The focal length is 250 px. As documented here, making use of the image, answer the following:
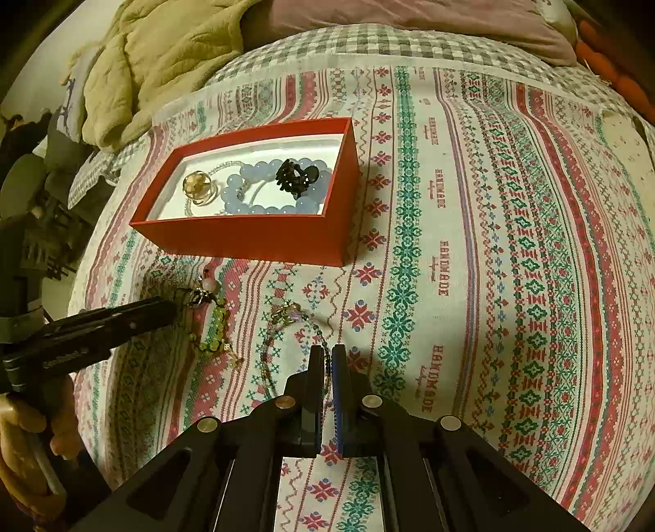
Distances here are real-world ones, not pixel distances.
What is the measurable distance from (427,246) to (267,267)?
112mm

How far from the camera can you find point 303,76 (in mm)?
250

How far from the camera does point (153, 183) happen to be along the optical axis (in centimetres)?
17.8

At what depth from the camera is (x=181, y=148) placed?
0.611 ft

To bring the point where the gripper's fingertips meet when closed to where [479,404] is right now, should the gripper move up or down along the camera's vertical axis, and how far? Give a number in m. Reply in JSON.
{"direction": "down", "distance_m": 0.030}

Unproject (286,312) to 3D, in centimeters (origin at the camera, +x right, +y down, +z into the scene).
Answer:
(-2.8, 1.6, 16.5)

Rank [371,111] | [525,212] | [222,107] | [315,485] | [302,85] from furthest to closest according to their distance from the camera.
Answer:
[222,107], [302,85], [371,111], [525,212], [315,485]

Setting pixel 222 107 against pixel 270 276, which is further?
pixel 222 107

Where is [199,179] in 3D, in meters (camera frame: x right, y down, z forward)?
(-0.104, -0.087, 0.170)

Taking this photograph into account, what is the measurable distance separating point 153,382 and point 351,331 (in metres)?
0.173

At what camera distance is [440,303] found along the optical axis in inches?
5.52

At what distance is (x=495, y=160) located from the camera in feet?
0.533

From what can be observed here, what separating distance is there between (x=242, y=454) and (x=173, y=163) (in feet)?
0.828

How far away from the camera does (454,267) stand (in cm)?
14.6

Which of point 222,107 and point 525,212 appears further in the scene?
point 222,107

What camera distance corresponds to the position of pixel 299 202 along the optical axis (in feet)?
0.481

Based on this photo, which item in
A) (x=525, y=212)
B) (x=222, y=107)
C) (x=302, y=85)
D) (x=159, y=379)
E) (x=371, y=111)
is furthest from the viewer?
(x=222, y=107)

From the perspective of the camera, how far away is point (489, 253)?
0.142 meters

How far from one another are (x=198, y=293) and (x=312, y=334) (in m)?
0.102

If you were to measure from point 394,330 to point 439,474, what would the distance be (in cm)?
9.6

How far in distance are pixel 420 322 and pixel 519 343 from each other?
6.7cm

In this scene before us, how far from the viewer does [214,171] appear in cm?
18.6

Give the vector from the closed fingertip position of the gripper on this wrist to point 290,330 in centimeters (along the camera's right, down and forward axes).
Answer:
(-2.5, -0.9, 3.1)

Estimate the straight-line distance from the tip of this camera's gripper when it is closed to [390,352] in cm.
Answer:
3.7

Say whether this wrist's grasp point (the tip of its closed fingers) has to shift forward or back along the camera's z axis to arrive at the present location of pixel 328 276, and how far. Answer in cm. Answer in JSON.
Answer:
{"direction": "forward", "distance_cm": 3.7}

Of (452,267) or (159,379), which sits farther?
(159,379)

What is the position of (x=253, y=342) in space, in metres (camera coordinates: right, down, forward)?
(-0.051, 0.037, 0.164)
